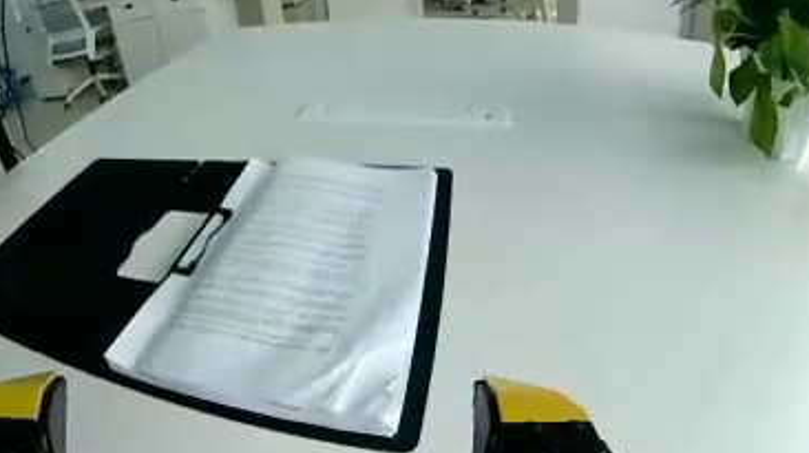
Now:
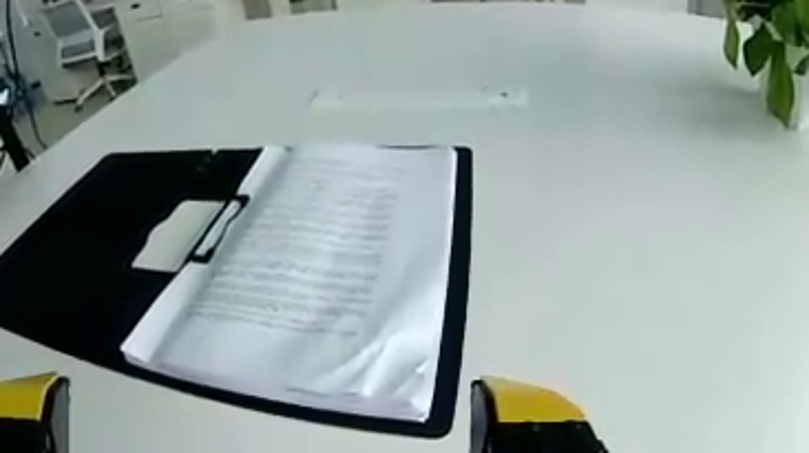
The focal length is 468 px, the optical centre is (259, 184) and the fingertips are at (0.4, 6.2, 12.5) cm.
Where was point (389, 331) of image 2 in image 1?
[361, 349]
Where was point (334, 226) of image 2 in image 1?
[313, 243]
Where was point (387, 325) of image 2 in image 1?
[360, 343]
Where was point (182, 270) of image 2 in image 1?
[165, 281]
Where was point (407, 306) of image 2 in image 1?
[380, 325]
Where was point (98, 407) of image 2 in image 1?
[85, 413]
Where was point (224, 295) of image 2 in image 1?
[205, 307]
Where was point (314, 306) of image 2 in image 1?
[292, 321]
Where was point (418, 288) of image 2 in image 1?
[392, 308]
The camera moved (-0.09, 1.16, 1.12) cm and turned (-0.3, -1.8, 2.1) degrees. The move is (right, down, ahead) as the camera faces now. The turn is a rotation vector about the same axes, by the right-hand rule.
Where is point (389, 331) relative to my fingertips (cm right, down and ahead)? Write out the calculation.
Same point in image 1: (361, 349)
Lens distortion: too large to triangulate
Depth ≈ 27.4 cm
Right of the camera ≈ 8.1 cm
Down from the camera ≈ 9.2 cm
From the fingertips = (right, down, depth) − fingertips = (8.1, 9.2, 27.4) − (0.4, 6.2, 12.5) = (7.7, 3.0, 14.9) cm
Between the fingers? no
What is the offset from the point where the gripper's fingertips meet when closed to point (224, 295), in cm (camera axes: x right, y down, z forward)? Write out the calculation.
Same point in image 1: (205, 307)
Lens distortion: too large to triangulate
Depth ≈ 34.1 cm
Right of the camera ≈ -2.6 cm
Down from the camera ≈ 8.3 cm
From the fingertips = (right, down, depth) − fingertips = (-2.6, 8.3, 34.1) − (0.4, 6.2, 12.5) = (-3.0, 2.1, 21.6) cm
Between the fingers? no
